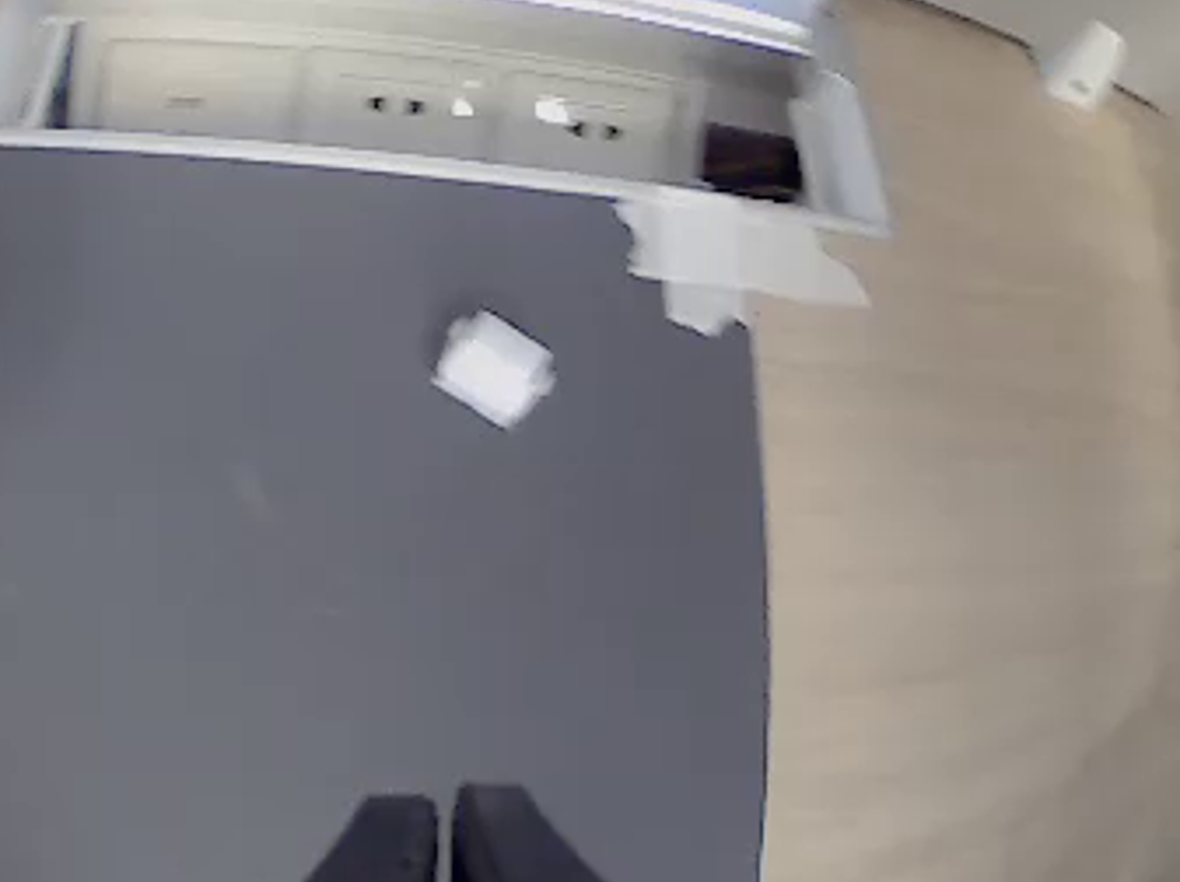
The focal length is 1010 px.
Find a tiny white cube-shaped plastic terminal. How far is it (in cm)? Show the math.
Location: (491, 365)
Edges: (450, 340), (538, 398)
Span in pixels = sqrt((538 - 450)^2 + (398 - 340)^2) = 105 px
Physical span ≈ 3.0 cm
Distance from the camera = focal length * physical span / span in pixels = 1010 * 3.0 / 105 = 28.9 cm
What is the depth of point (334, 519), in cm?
27.0
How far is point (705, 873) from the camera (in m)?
0.244
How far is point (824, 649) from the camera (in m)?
0.284
